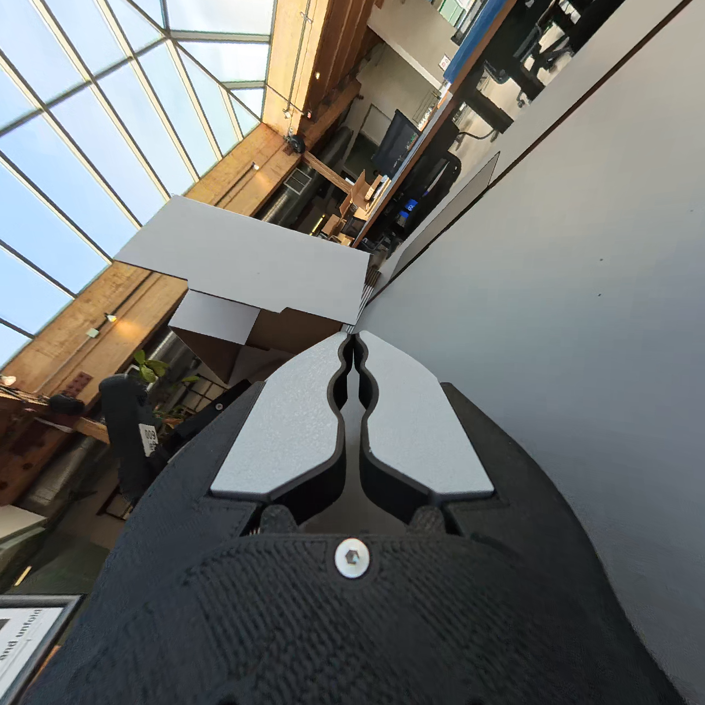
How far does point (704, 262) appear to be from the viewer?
0.11m

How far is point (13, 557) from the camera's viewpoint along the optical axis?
3.79 metres

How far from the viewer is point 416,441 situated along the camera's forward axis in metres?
0.08

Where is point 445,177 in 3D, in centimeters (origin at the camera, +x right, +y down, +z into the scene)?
(68.7, -128.8, 218.2)

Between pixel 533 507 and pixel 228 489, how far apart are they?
0.212 ft

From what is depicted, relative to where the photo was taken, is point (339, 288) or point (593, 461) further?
point (339, 288)

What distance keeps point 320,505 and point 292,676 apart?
0.04 meters

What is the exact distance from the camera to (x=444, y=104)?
4.543 feet

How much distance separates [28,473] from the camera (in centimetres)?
399.1

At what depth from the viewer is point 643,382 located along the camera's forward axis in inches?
4.10

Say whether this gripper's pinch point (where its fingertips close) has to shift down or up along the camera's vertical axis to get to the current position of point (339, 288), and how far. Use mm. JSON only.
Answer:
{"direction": "up", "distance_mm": 23}

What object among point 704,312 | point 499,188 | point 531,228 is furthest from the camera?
point 499,188

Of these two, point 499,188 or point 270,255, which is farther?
point 499,188

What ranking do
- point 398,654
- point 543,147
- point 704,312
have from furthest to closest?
point 543,147 → point 704,312 → point 398,654

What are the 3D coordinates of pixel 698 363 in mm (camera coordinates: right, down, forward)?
(110, 3, 94)

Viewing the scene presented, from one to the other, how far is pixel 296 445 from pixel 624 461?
0.348 feet

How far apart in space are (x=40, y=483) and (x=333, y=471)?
21.032ft

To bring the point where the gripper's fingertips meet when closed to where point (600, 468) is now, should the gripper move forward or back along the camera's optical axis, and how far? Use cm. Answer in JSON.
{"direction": "back", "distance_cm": 4.3}

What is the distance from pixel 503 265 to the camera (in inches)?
9.17

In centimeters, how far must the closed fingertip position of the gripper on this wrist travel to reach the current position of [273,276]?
4.6

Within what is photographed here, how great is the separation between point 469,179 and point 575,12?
16.689 ft

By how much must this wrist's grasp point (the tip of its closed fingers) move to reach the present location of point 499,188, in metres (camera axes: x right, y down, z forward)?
(0.167, -0.178, 0.190)

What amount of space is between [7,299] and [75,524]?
11.271 feet

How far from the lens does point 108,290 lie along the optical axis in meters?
4.80

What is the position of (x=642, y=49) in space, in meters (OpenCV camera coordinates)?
(0.227, -0.237, 0.231)

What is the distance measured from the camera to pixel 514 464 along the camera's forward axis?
7.0cm

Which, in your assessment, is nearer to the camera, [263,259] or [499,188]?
[263,259]
